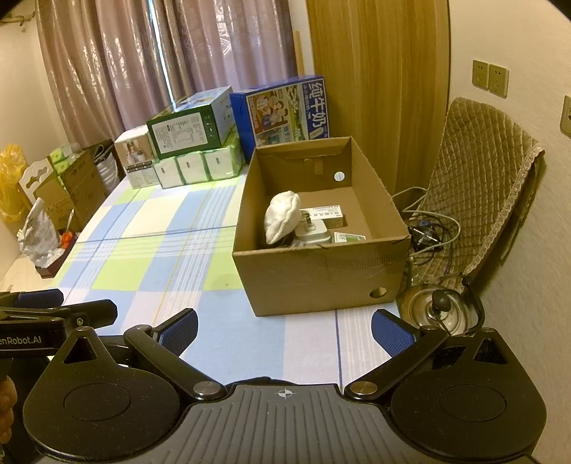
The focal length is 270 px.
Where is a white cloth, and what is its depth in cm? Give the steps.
Position in the image: (282, 218)
Edge pixels: (264, 219), (301, 215)
Size in the image = √((301 − 264)² + (219 − 215)²) = 37 px
Physical size ≈ 6.1 cm
Depth = focal length × physical size / size in the image = 270 × 6.1 / 37 = 44.5 cm
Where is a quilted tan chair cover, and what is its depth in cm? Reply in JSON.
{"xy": [486, 157], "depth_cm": 55.6}
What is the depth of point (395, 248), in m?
0.298
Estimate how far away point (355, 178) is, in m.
0.563
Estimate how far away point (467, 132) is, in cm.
62.3
